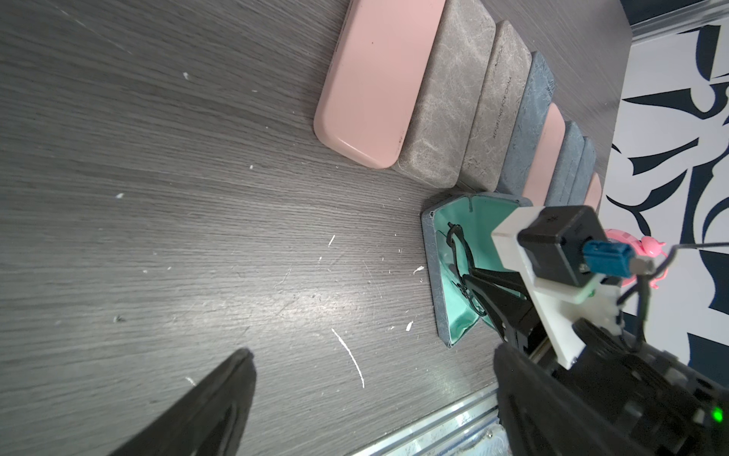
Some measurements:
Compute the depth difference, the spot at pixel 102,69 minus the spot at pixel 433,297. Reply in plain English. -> Something like -0.166 meters.
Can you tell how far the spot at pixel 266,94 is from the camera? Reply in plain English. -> Approximately 0.172 meters.
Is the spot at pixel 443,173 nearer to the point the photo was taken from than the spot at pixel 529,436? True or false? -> False
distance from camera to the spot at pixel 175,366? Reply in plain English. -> Depth: 0.161 meters.
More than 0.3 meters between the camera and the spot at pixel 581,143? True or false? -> True
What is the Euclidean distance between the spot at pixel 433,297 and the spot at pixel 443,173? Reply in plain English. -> The distance is about 0.139 meters.
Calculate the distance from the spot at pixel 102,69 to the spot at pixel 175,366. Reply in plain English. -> About 0.162 meters apart.
